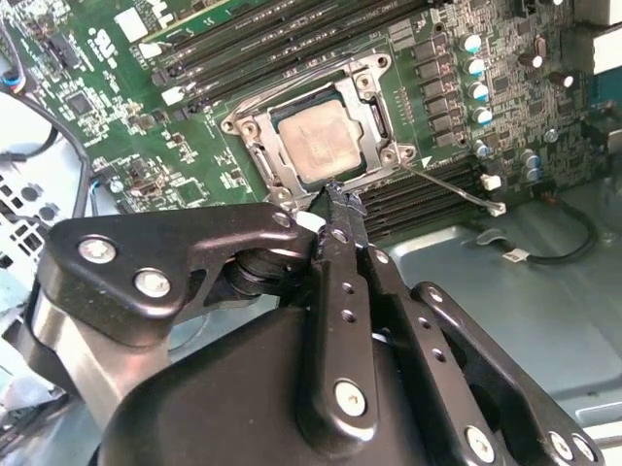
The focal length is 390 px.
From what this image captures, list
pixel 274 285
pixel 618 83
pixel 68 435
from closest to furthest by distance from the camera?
pixel 274 285 < pixel 618 83 < pixel 68 435

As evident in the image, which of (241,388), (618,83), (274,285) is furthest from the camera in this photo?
(618,83)

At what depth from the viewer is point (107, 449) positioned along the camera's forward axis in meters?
0.05

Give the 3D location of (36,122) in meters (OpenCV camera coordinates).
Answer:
(-0.172, -0.069, 0.241)

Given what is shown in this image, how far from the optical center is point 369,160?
23.0 cm

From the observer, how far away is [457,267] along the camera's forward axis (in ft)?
0.79

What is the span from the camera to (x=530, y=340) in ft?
0.60

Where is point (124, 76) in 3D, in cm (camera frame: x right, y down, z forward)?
(-10.3, -8.6, 21.3)

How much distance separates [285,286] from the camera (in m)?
0.11

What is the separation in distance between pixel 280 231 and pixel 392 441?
59mm

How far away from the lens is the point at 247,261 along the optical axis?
0.10 m

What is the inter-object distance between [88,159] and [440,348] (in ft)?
0.73

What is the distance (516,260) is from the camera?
0.22 metres

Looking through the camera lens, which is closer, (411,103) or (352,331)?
(352,331)

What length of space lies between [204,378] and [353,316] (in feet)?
0.11

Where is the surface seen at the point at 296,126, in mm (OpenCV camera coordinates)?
(-7, -59, 219)

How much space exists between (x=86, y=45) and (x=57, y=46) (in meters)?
0.01

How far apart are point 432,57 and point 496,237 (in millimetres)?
114

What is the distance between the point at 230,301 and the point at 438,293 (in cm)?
6.1

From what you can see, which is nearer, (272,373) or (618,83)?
(272,373)

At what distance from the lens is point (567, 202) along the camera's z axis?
9.21 inches

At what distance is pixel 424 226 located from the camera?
26.4 cm

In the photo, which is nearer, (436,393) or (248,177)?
(436,393)
